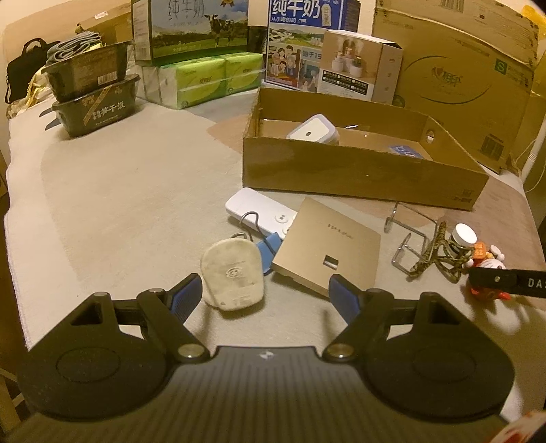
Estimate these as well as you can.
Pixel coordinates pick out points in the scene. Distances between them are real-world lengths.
> How much distance lies between the spot at pixel [388, 184] and the spot at pixel [458, 329], point to point?
That's roughly 24.0 centimetres.
> Which sits further from the lens, the spot at pixel [102, 40] or the spot at pixel [354, 190]?
My answer is the spot at pixel [102, 40].
> The spot at pixel [404, 183] — depth?
It's about 26.8 centimetres away.
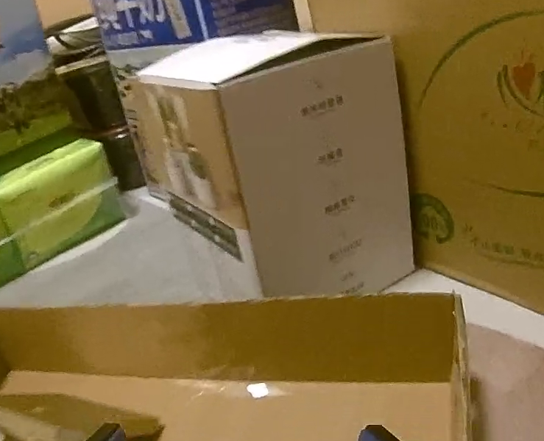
> How much distance lies between the spot at pixel [397, 378] and the spot at pixel [130, 120], point to point?
That's roughly 43.5 centimetres.
> Which sits further from the lens, the spot at pixel [512, 201] or the spot at pixel [130, 120]?
My answer is the spot at pixel [130, 120].
> The spot at pixel [472, 57] — depth?
It's about 30.5 centimetres away.
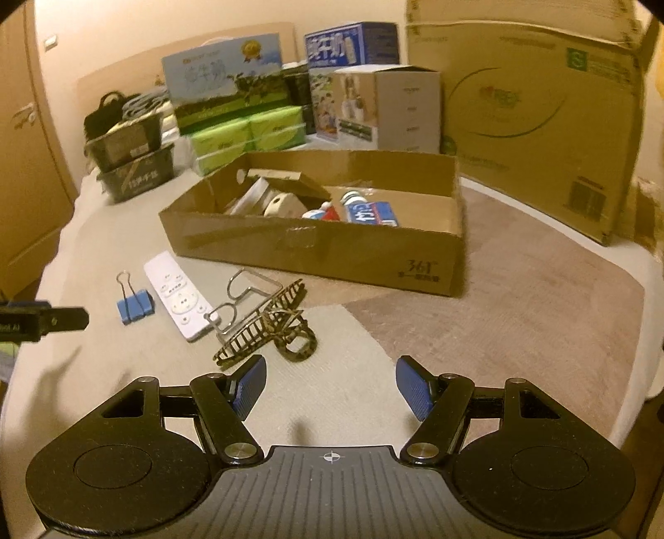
> How much distance lies between the spot at pixel [168, 66] and the spot at pixel [213, 358], point to point?
That's roughly 61.9 centimetres.
> Which sits further from the lens, the spot at pixel [119, 88] or the spot at pixel [213, 358]?
My answer is the spot at pixel [119, 88].
> The spot at pixel [168, 66] — depth?
It's about 46.3 centimetres away.
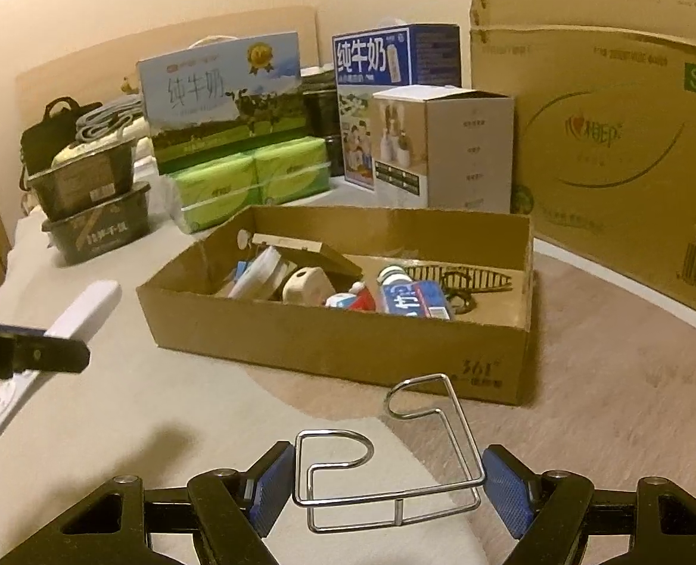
> How much distance lies between the spot at pixel [81, 217] and the spot at pixel [201, 206], point to point?
That's roughly 21.1 centimetres.
> Which sits further from the lens, the spot at pixel [81, 217] or the spot at pixel [682, 373]?
My answer is the spot at pixel [81, 217].
> The spot at pixel [187, 452] — depth?
It's about 28.8 centimetres away.
